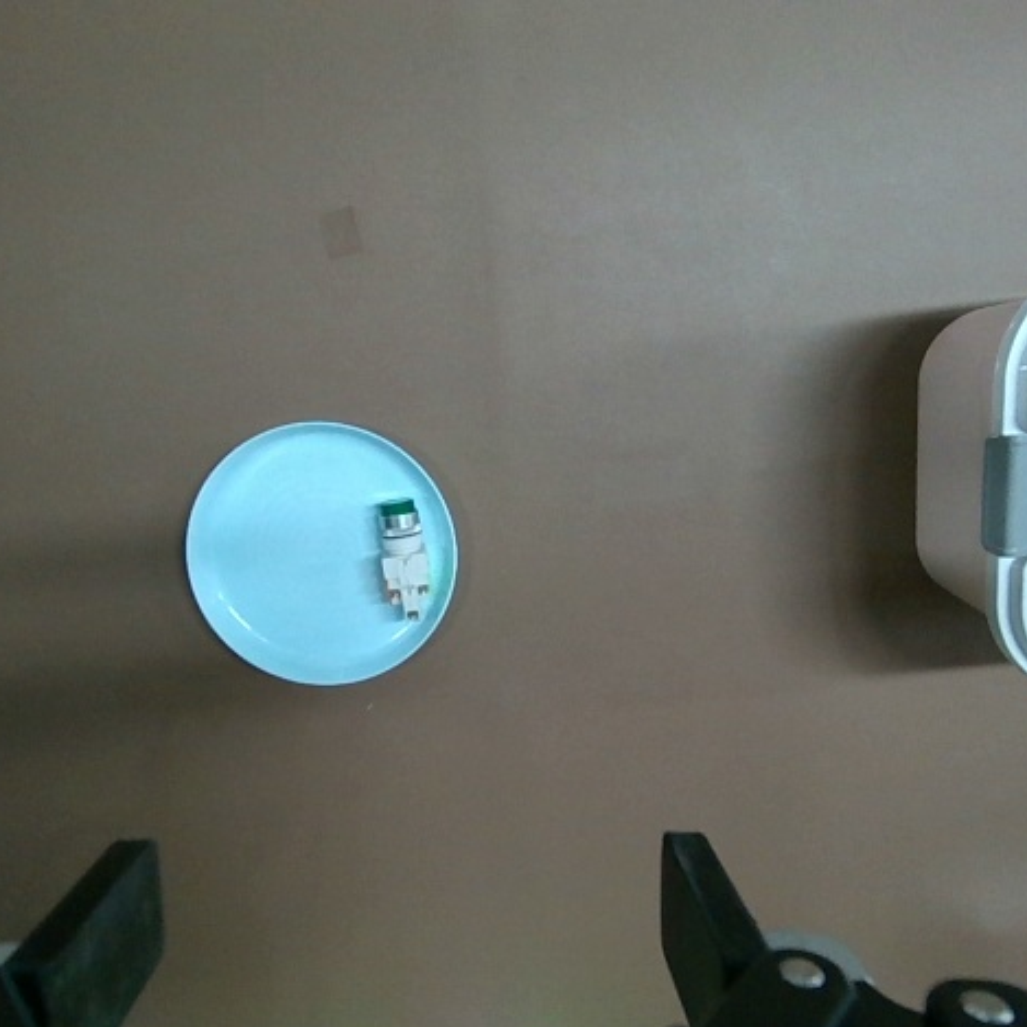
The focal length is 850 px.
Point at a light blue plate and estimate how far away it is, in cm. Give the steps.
Location: (283, 520)
Edge pixels: (187, 554), (456, 554)
Apparent size = 456 − 187 = 269 px
Actual size ≈ 18.6 cm
Depth = focal length × actual size ÷ apparent size = 850 × 18.6 ÷ 269 = 58.8 cm
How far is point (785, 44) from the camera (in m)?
0.535
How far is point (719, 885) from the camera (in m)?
0.128
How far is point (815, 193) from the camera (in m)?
0.553
